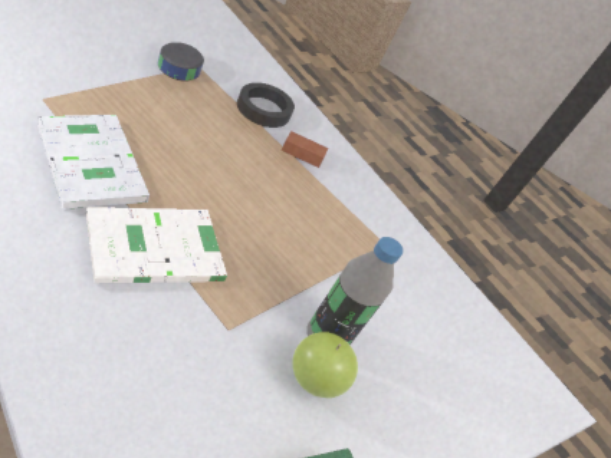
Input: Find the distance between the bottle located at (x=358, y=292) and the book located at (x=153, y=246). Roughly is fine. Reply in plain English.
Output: Estimated: 11 in.
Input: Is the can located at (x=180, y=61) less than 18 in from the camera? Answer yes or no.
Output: No
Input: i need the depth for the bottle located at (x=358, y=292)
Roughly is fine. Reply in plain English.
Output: Looks like 30 in.
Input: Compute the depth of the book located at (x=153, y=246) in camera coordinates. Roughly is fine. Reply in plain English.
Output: Looks like 33 in.
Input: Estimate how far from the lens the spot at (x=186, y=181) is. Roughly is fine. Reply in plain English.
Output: I'd say 38 in.
